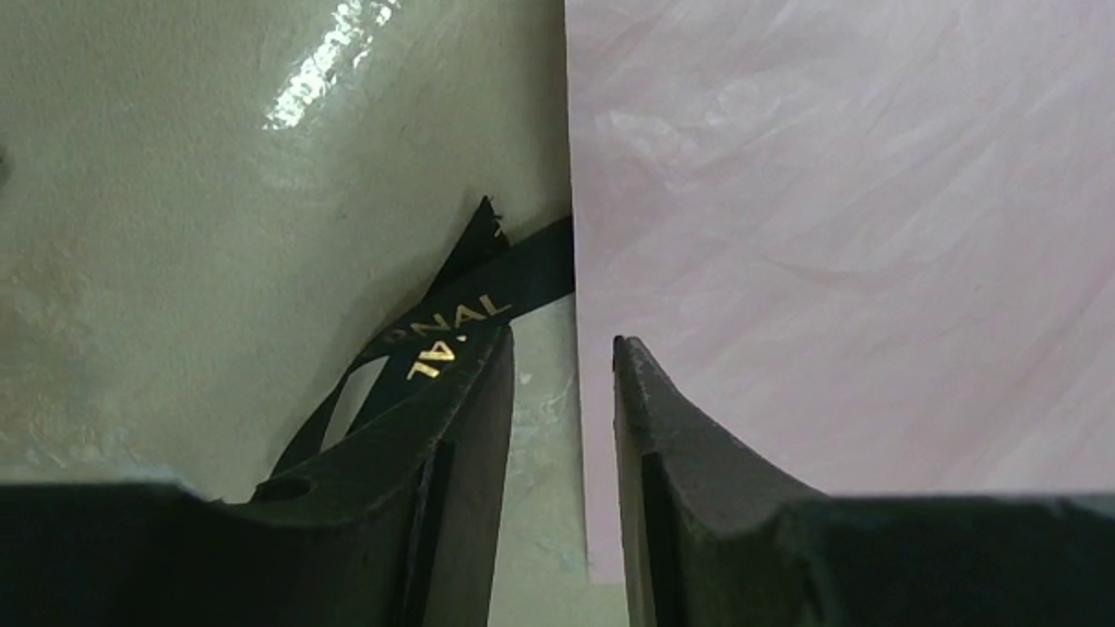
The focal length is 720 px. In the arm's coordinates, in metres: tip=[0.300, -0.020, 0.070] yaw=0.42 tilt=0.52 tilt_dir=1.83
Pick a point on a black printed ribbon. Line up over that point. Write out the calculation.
Black printed ribbon: pixel (490, 283)
Where the gripper would land: (553, 257)
Offset right in the picture ≈ -0.017 m
Offset up in the picture ≈ -0.006 m
Picture right, in the arm's axes = (cos(yaw), sin(yaw)) = (cos(0.42), sin(0.42)) = (0.913, 0.408)
Picture up, in the arm's axes = (-sin(yaw), cos(yaw)) = (-0.408, 0.913)
Move = offset right × picture right + offset up × picture up = -0.017 × (0.913, 0.408) + (-0.006) × (-0.408, 0.913) = (-0.013, -0.012) m
New position = tip + move = (0.300, -0.020) + (-0.013, -0.012) = (0.287, -0.032) m
Length of the move = √((-0.013)² + (-0.012)²) = 0.018 m
Already lined up (within 0.02 m)? 0.018 < 0.02, so yes
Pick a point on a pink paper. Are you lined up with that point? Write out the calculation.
Pink paper: pixel (875, 11)
Where the gripper would land: (553, 257)
Offset right in the picture ≈ 0.080 m
Offset up in the picture ≈ 0.065 m
Picture right, in the arm's axes = (cos(yaw), sin(yaw)) = (cos(0.42), sin(0.42)) = (0.913, 0.408)
Picture up, in the arm's axes = (-sin(yaw), cos(yaw)) = (-0.408, 0.913)
Move = offset right × picture right + offset up × picture up = 0.080 × (0.913, 0.408) + 0.065 × (-0.408, 0.913) = (0.047, 0.092) m
New position = tip + move = (0.300, -0.020) + (0.047, 0.092) = (0.347, 0.072) m
Length of the move = √(0.047² + 0.092²) = 0.103 m
Lined up (within 0.02 m)? 0.103 ≥ 0.02, so no
